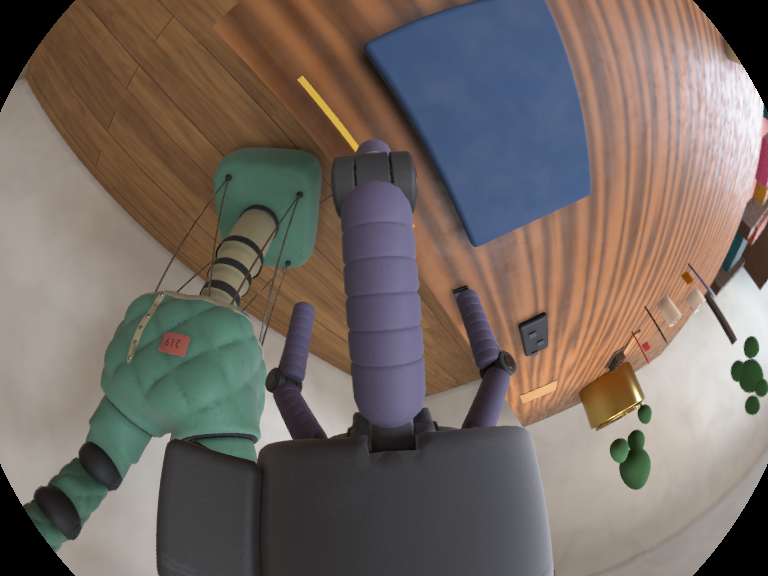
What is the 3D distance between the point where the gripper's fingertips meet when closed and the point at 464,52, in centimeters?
23.5

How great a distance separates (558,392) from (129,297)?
7.933 feet

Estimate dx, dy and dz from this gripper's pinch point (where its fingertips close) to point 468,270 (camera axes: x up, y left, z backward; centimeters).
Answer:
(1.8, -14.5, -28.6)

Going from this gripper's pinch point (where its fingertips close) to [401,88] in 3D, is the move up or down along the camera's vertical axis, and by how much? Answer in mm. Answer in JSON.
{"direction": "up", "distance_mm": 183}

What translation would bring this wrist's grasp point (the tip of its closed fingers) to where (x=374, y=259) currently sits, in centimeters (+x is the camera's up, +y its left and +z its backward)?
(-0.8, 0.1, 9.1)

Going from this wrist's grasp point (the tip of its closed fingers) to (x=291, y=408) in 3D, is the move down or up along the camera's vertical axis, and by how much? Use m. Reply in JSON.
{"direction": "down", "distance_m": 0.065}

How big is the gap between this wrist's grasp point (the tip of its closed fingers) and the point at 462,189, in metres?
0.206

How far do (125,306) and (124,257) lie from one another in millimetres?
288

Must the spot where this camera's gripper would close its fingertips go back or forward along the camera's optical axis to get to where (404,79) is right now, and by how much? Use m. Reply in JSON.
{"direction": "forward", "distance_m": 0.056}

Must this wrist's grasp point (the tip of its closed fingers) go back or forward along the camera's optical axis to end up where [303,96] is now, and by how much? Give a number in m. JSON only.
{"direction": "forward", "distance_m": 0.082}

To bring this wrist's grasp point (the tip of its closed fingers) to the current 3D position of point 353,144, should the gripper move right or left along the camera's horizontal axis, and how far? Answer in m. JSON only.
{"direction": "left", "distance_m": 0.031}

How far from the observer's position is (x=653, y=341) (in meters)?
0.942

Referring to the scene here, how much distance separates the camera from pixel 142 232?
1.012 metres

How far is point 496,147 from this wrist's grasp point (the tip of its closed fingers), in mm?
225

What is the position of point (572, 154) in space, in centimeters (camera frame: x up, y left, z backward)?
(17.5, -24.7, -23.7)

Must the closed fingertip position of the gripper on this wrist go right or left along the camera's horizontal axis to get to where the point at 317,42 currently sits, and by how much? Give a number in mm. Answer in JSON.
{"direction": "left", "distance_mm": 68}

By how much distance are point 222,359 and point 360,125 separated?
42.4cm

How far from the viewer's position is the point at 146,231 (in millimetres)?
1041

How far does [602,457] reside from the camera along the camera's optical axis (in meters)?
1.395

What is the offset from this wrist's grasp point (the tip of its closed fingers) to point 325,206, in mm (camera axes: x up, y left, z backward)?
(364, 269, -983)
